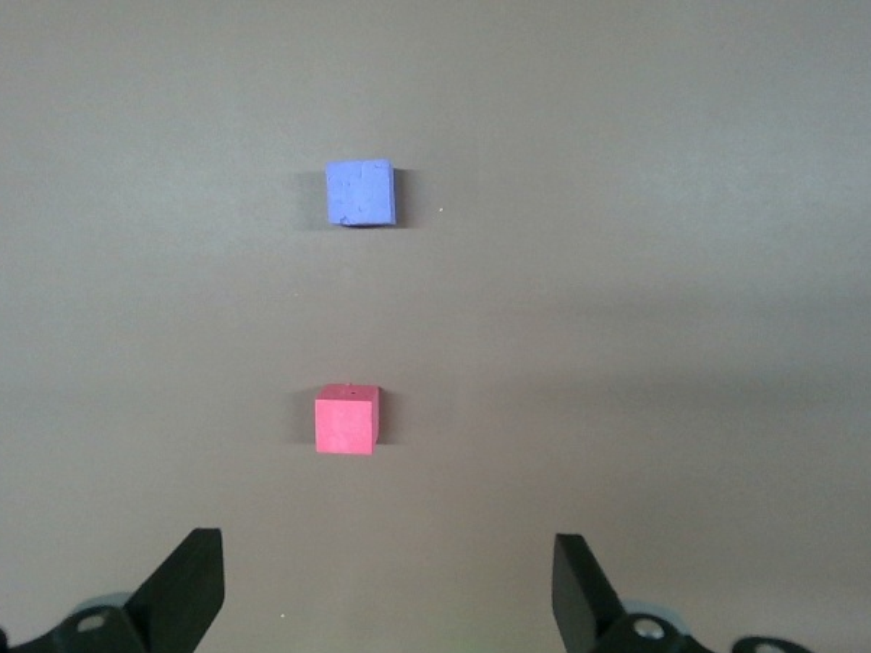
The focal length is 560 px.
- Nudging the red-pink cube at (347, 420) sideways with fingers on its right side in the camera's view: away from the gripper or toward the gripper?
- Away from the gripper
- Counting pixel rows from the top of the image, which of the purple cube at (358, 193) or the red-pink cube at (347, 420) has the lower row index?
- The purple cube
